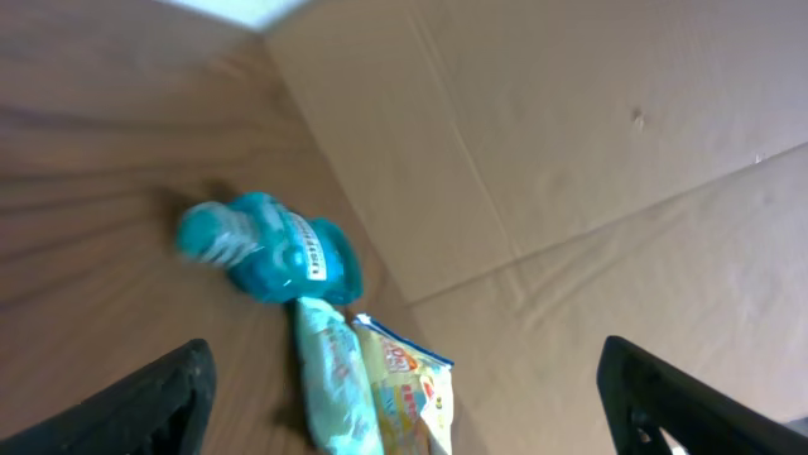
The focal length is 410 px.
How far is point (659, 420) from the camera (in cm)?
7.4
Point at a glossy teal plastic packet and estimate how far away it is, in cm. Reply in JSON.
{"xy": [341, 410], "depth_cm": 26.2}
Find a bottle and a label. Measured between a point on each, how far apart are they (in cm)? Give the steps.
Bottle: at (284, 253), depth: about 27.2 cm
Label: at (309, 242), depth: about 29.5 cm
Gap in the image plane: about 1.4 cm
Depth gap = 29.5 - 27.2 = 2.3 cm
Total distance = sqrt(gap in the image plane^2 + depth gap^2) = sqrt(1.4^2 + 2.3^2) = 2.7 cm
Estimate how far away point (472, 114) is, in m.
0.506
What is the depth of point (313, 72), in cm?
50.7
